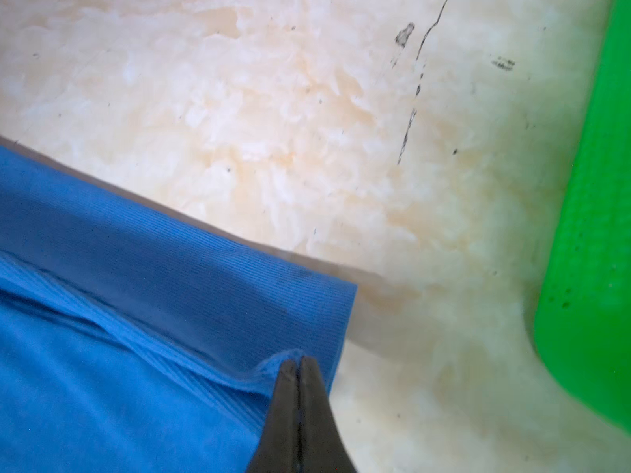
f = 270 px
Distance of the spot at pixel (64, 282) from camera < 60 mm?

no

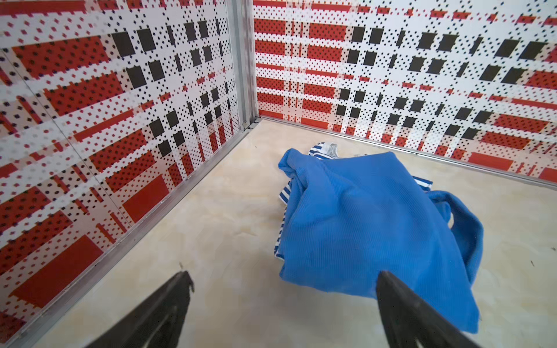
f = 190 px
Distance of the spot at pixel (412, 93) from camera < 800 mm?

yes

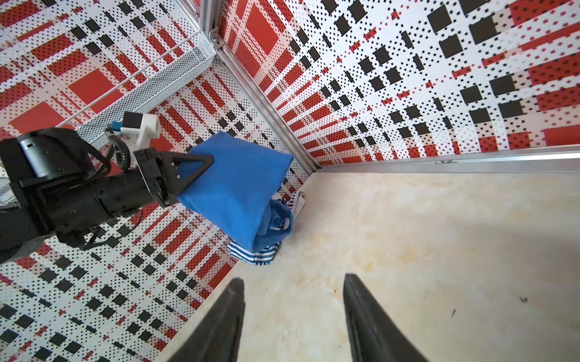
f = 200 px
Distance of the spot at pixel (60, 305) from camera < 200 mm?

no

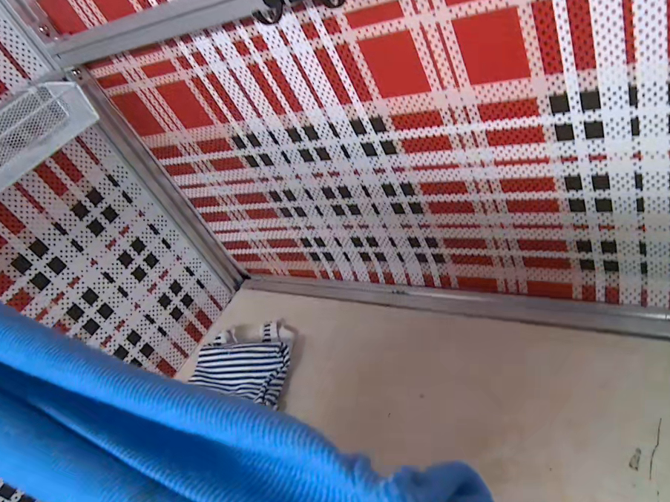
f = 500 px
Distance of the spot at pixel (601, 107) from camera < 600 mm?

yes

